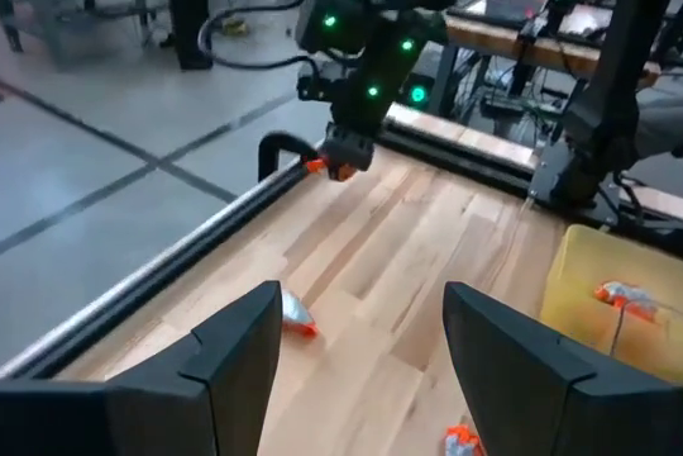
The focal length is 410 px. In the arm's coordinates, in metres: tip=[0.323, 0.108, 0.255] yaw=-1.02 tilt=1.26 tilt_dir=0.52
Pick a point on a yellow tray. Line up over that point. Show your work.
Yellow tray: at (677, 346)
Spot straight below the gripper: below the picture
Gap right in the picture ≈ 0.334 m
Gap up in the picture ≈ 0.159 m
Picture right, in the arm's axes = (cos(yaw), sin(yaw)) = (cos(-1.02), sin(-1.02)) = (0.523, -0.852)
Picture up, in the arm's axes = (-sin(yaw), cos(yaw)) = (0.852, 0.523)
Move = gap right × picture right + gap up × picture up = 0.334 × (0.523, -0.852) + 0.159 × (0.852, 0.523) = (0.310, -0.201) m
Goal = tip + move = (0.323, 0.108) + (0.310, -0.201) = (0.633, -0.093) m
Distance to move = √(0.310² + (-0.201)²) = 0.369 m
Already lined up (within 0.02 m)? 0.369 ≥ 0.02, so no
